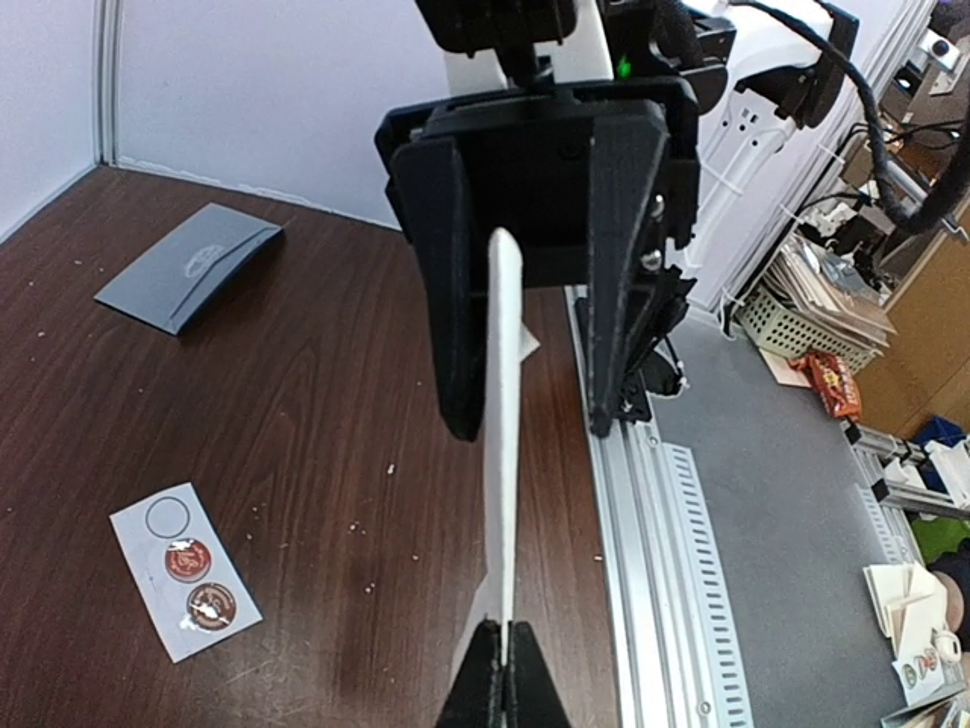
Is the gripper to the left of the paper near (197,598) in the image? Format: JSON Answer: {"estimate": false}
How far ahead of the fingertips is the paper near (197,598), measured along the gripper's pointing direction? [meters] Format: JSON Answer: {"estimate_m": 0.120}
